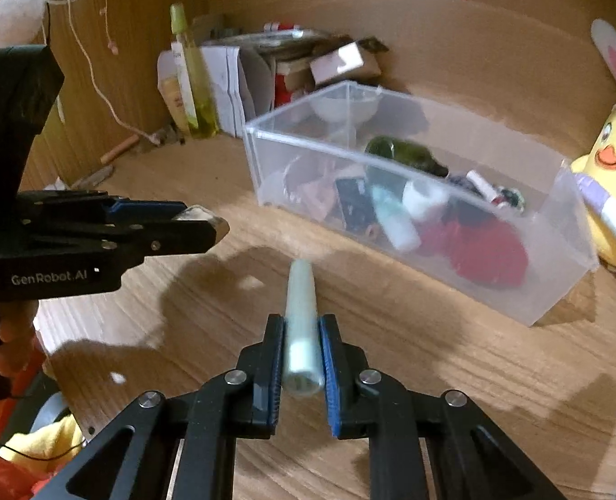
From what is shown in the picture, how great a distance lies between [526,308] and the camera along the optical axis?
0.142 meters

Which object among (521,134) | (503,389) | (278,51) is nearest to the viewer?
(503,389)

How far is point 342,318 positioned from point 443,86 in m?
0.334

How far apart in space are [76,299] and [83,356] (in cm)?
6.5

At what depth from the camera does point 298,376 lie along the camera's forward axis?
8.7 centimetres

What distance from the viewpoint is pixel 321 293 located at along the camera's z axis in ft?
0.600

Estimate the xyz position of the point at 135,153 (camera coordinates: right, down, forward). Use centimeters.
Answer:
(-28.9, -16.5, 38.4)

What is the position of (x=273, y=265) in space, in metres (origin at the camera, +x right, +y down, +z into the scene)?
(-0.025, 0.011, 0.201)

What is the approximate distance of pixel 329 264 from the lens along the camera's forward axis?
0.199 meters

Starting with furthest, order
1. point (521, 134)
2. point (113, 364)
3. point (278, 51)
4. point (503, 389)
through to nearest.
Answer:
point (278, 51)
point (521, 134)
point (113, 364)
point (503, 389)

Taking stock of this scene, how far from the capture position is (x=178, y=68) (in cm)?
30.0

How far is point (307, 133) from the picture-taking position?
0.254m

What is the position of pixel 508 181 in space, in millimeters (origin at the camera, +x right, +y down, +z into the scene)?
(210, -72, 231)

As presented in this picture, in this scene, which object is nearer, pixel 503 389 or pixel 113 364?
pixel 503 389

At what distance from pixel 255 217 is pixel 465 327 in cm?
18.8

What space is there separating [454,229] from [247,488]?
18.1cm

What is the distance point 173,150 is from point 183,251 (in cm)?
30.2

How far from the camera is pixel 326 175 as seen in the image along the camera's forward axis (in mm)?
184

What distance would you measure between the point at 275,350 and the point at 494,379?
137mm

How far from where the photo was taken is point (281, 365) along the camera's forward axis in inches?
3.58

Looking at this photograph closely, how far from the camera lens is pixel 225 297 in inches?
7.23

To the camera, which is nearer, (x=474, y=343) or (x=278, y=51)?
(x=474, y=343)

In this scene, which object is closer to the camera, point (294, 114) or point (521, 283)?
point (521, 283)
